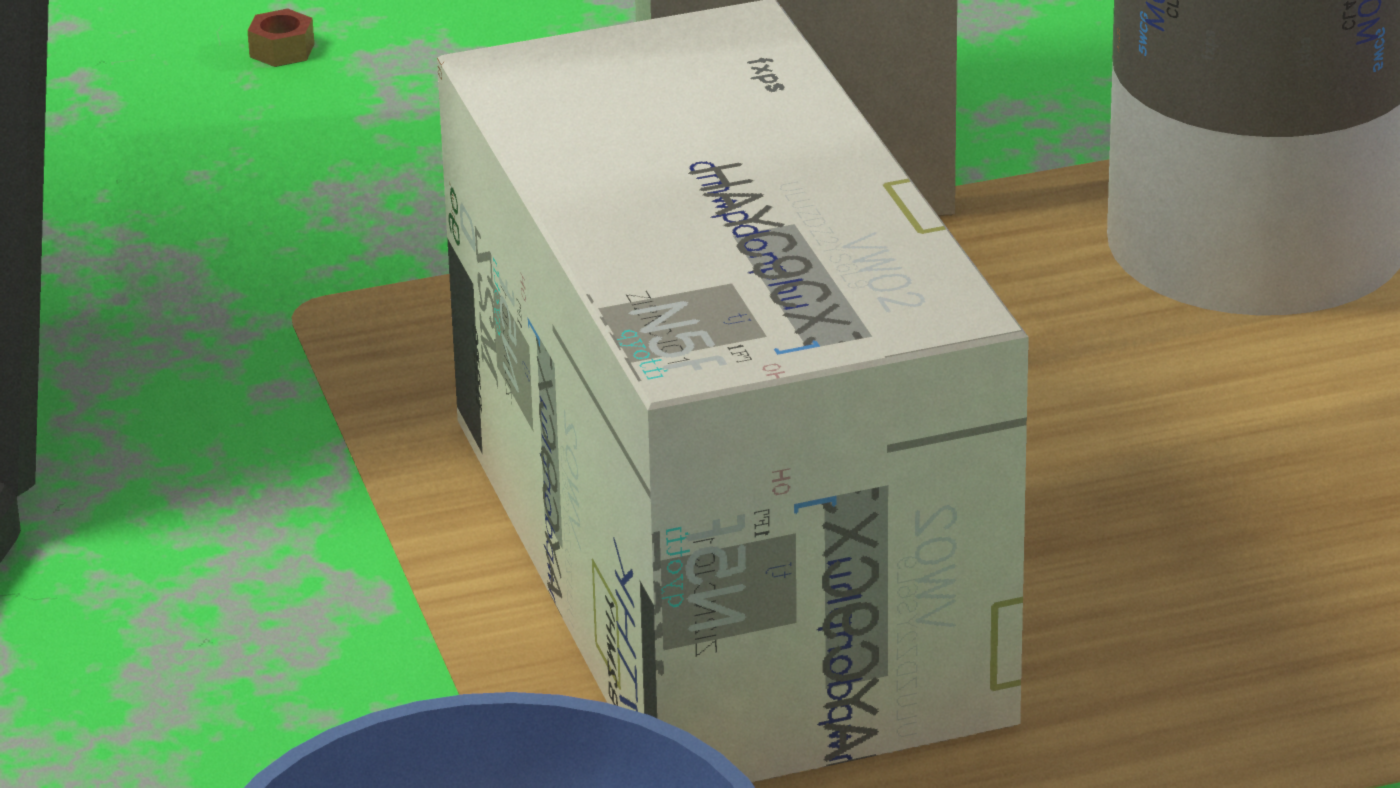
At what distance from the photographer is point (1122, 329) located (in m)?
0.900

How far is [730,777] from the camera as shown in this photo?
72.6cm

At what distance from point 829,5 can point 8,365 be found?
0.183 metres

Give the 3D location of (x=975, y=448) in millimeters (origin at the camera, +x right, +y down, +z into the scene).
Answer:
(45, 9, 757)

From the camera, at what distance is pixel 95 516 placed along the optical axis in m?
0.853

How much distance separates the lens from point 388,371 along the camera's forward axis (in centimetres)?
89.2

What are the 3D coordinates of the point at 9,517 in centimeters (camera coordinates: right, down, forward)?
(-12.5, 2.2, 83.8)

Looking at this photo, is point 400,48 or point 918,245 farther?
point 400,48

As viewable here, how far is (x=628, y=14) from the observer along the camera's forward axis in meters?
1.016

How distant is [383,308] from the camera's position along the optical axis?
91.2 cm

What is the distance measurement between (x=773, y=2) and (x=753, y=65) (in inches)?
0.96

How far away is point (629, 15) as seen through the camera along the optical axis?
1.016 m

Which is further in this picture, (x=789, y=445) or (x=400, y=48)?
(x=400, y=48)

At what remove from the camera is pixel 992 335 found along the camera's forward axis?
74.8 centimetres

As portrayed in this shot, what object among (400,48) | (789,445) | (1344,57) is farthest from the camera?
(400,48)

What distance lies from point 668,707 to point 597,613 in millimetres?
34

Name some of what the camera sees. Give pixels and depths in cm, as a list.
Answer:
- nut [280, 37]: 99.6 cm

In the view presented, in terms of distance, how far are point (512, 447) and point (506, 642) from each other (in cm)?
3.9
